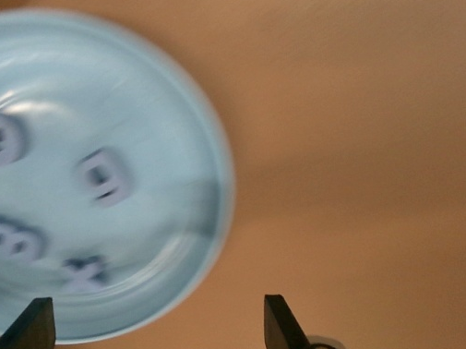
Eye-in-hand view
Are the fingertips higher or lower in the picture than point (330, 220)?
Lower
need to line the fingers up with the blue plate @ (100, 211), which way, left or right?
Left
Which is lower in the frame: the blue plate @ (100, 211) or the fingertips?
The fingertips
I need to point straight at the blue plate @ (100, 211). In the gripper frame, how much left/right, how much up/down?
Left 4.1 cm, up 2.7 cm
